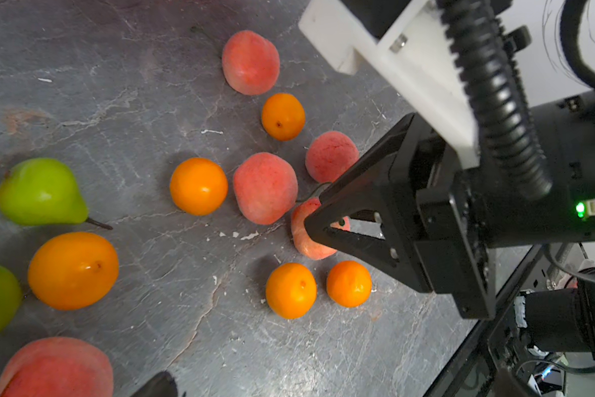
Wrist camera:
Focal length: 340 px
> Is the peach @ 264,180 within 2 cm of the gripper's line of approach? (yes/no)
No
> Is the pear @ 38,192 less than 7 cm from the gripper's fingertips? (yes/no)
No
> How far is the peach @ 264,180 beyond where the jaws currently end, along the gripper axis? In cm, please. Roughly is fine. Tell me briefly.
Approx. 13 cm.
